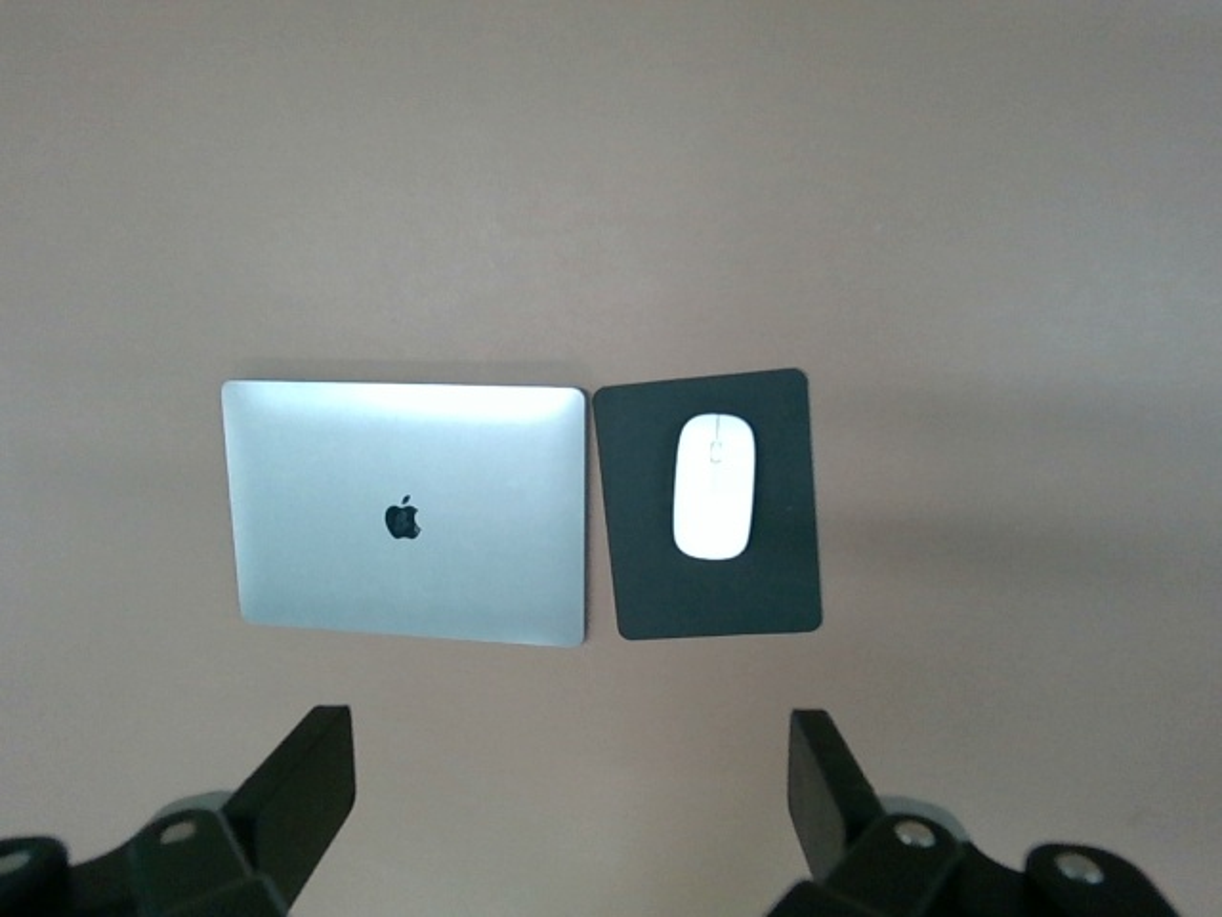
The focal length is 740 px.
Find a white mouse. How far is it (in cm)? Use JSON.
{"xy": [715, 463], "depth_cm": 55.8}
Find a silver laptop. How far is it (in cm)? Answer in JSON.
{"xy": [417, 511], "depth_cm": 60.3}
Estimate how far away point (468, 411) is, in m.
0.582
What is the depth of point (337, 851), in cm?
68.2
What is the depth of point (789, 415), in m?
0.561
